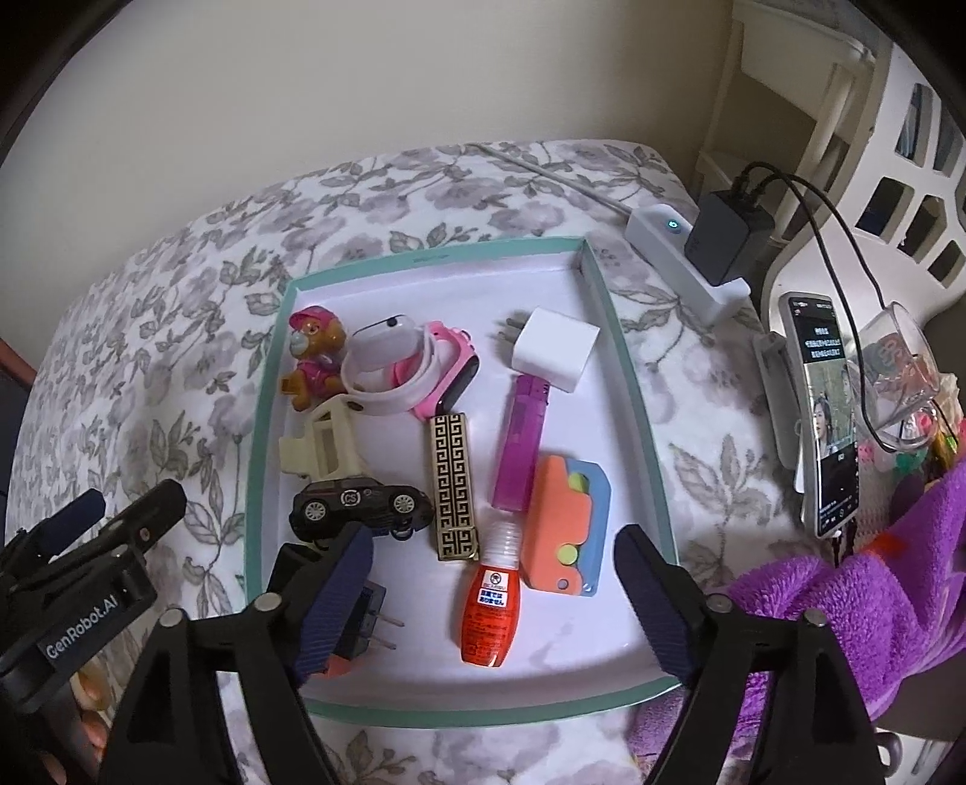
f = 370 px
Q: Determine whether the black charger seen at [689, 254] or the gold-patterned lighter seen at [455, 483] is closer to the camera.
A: gold-patterned lighter
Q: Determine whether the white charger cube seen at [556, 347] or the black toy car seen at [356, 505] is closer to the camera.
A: black toy car
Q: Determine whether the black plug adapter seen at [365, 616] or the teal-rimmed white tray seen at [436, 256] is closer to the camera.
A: black plug adapter
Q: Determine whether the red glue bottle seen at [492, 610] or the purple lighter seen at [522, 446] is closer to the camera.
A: red glue bottle
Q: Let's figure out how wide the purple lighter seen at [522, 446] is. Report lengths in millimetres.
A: 21
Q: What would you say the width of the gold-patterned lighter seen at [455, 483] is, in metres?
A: 0.020
